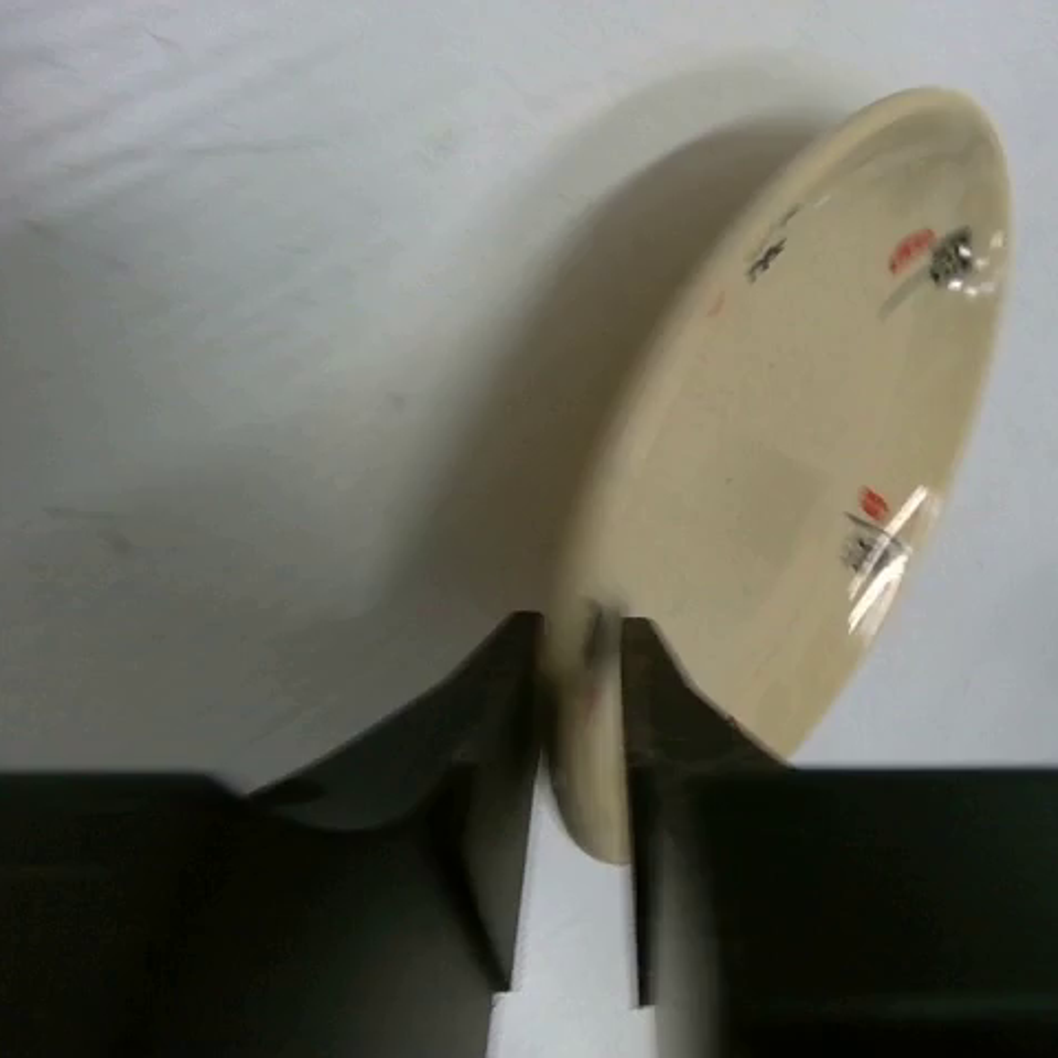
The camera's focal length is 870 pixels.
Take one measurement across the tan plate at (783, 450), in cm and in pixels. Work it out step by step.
Actual size ≈ 14.6 cm
Edge pixels: (581, 844), (965, 99)
Size in pixels = √((965 - 581)² + (844 - 99)²) = 838 px
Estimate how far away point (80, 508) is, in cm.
10.9
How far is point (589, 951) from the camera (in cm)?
23.0
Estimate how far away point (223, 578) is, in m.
0.124
